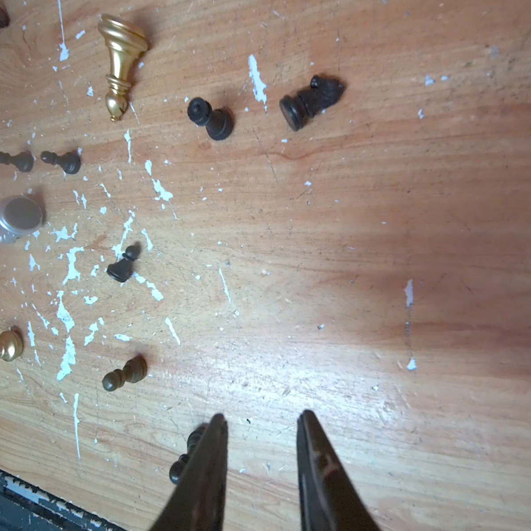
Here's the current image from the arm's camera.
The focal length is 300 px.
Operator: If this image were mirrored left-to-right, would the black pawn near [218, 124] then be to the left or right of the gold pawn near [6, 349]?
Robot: Left.
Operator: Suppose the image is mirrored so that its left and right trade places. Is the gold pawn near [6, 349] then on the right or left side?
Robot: Right.
